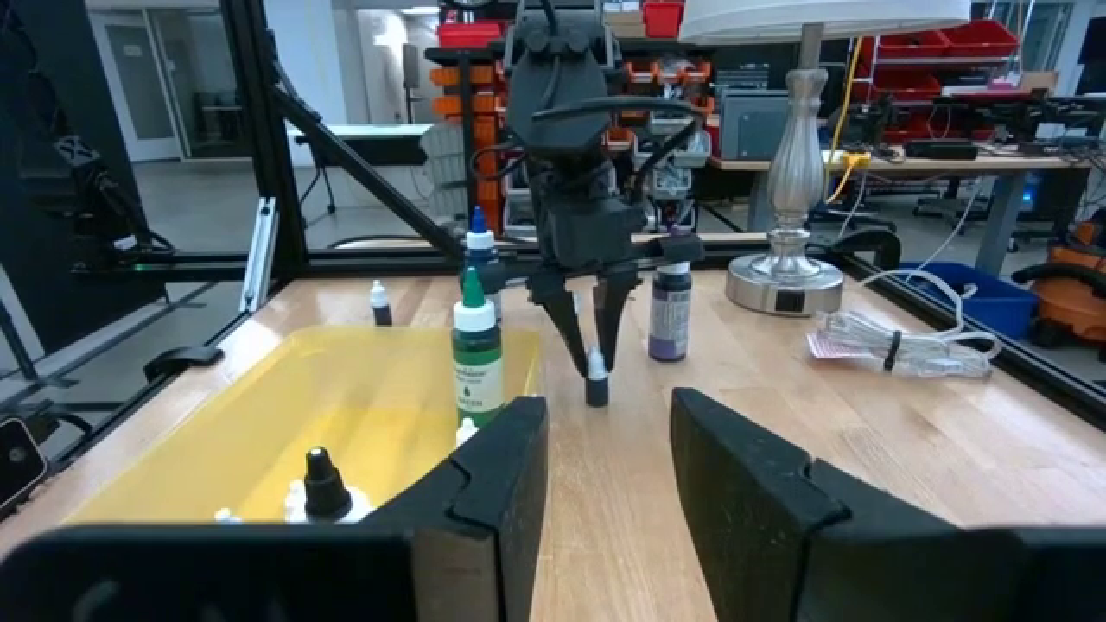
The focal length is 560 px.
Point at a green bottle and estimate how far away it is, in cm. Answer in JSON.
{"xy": [477, 339], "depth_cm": 36.5}
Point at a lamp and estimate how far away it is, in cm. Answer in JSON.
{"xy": [785, 284], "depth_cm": 59.1}
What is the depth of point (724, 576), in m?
0.080
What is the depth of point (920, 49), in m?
3.207
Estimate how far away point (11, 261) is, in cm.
221.1
